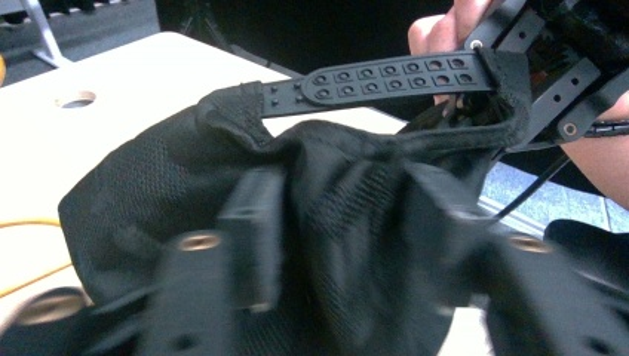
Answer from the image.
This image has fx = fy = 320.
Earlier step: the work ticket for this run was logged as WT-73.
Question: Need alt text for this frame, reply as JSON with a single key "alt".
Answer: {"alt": "Black mesh fabric item with a perforated strap held up over a pale tabletop, with blurred dark gripper parts in the foreground"}

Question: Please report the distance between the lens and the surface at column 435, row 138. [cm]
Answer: ~10.4cm

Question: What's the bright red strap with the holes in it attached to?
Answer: The strap with the holes is black, not red, and it's attached to the black mesh fabric.

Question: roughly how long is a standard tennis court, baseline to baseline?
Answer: A standard tennis court is about 23.77 m (78 ft) long.

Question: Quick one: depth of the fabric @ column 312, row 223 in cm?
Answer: ~9.2cm

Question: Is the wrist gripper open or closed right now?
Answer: It's hard to say for sure, since the gripper parts at the bottom are blurred and partly mixed in with the dark fabric.

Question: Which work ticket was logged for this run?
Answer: The work ticket logged was WT-73.

